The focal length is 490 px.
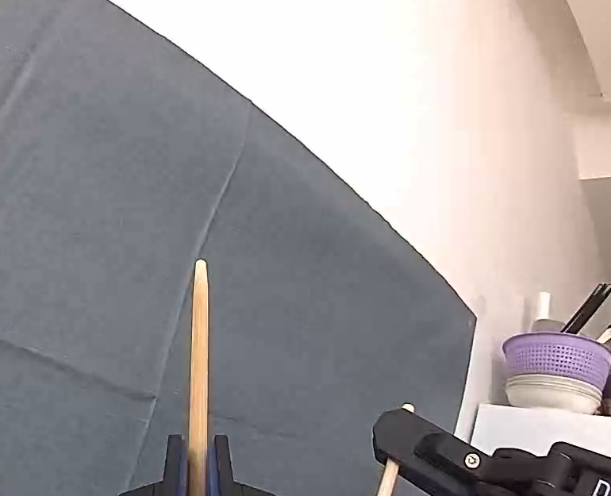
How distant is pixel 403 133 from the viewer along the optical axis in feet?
2.351

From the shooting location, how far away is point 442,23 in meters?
0.927

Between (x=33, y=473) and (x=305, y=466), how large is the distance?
298 mm

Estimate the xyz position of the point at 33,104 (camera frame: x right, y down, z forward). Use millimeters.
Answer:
(-196, -117, 318)

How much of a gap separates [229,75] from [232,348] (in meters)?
0.268

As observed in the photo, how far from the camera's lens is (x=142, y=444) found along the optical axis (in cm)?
35.2

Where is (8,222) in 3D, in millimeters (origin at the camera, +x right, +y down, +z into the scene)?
(-203, -24, 295)

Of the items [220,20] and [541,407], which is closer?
[220,20]

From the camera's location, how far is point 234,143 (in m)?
0.462

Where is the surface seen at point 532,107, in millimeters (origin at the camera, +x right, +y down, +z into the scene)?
(742, -465, 1409)

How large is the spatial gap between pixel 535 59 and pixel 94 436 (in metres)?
1.861

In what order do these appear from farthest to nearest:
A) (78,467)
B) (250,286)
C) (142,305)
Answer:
(250,286), (142,305), (78,467)

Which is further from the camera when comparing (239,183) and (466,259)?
(466,259)

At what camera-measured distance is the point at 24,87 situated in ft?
1.025

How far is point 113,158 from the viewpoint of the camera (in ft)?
1.194

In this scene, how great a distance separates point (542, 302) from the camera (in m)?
1.033

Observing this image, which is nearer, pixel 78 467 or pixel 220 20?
pixel 78 467

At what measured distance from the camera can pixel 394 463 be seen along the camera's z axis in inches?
6.37

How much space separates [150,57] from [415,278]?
46.4 cm

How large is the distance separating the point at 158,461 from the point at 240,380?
0.109 meters

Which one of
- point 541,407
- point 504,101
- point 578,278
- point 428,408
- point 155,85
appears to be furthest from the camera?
point 578,278

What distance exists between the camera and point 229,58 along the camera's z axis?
47.4cm

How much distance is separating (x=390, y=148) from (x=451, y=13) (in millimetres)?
547
